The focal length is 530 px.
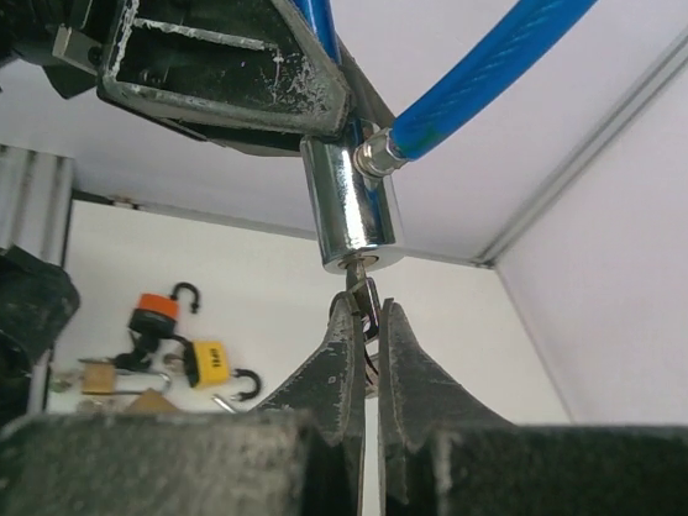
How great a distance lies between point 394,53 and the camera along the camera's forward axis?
0.665 m

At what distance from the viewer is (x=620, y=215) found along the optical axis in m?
0.806

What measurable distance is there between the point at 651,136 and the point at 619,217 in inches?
5.17

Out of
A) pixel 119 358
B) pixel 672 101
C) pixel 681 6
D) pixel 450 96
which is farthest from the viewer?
pixel 672 101

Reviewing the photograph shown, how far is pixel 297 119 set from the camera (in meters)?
0.149

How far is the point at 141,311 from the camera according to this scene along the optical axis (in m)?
0.569

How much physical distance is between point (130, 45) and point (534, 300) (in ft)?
2.878

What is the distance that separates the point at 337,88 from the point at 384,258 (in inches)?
1.89

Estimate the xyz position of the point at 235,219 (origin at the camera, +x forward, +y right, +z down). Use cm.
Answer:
(81.9, -16.3, -5.9)

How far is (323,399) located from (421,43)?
0.657 metres

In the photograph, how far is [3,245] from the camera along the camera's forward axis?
1.874 feet

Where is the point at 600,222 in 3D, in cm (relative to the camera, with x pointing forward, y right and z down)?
(83.3, 41.6, -5.7)

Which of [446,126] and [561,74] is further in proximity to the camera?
[561,74]

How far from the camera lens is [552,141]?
0.840 meters

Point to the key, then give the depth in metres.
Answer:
[357, 277], 0.143 metres

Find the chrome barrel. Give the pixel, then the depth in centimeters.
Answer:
(345, 206), 14.3 centimeters

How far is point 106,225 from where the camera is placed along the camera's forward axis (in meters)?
0.651

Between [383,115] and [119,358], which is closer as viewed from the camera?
[383,115]

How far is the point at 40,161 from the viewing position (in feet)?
2.175
